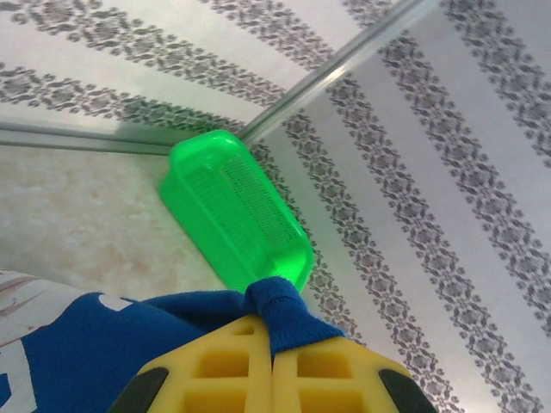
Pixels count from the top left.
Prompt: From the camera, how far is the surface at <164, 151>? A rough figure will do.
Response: Roughly 73 centimetres

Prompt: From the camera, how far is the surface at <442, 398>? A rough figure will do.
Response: Roughly 70 centimetres

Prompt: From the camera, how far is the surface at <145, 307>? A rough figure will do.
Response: Roughly 13 centimetres

